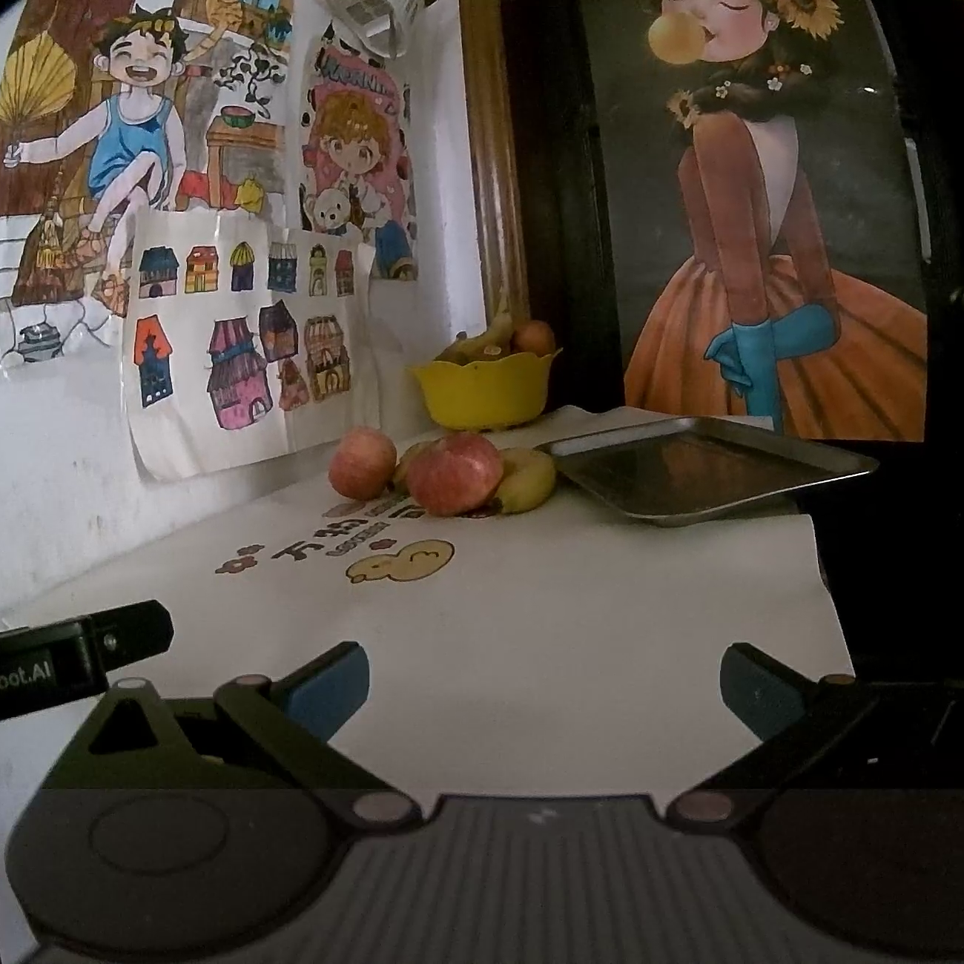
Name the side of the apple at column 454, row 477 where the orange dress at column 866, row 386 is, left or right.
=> right
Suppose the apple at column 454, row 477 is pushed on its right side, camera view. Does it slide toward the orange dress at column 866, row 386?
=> no
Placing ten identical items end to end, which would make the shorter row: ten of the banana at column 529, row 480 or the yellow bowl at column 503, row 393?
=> the banana
